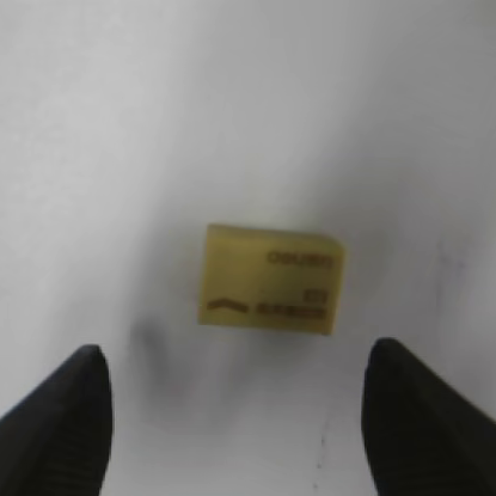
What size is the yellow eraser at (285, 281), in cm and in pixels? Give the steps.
Real size: about 3.0 cm
Opposite edges: (203, 273), (339, 287)
Apparent size = sqrt((339 - 203)^2 + (287 - 273)^2) = 137 px
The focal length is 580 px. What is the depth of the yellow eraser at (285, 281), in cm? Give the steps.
Depth = focal length * real size / apparent size = 580 * 3.0 / 137 = 12.7 cm
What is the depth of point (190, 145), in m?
0.130
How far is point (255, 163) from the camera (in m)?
0.132
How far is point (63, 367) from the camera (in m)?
0.106
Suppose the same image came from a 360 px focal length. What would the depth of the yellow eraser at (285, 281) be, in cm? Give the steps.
Depth = focal length * real size / apparent size = 360 * 3.0 / 137 = 7.9 cm
